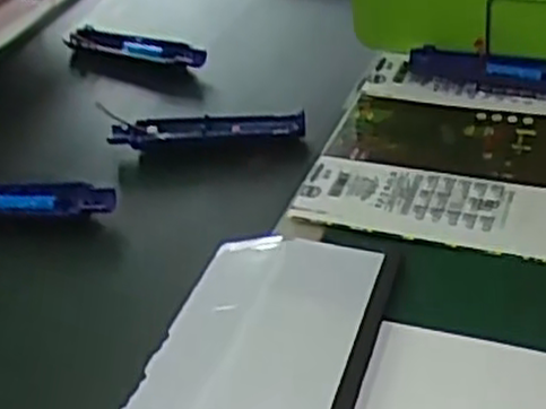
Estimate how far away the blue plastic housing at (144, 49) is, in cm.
90.9
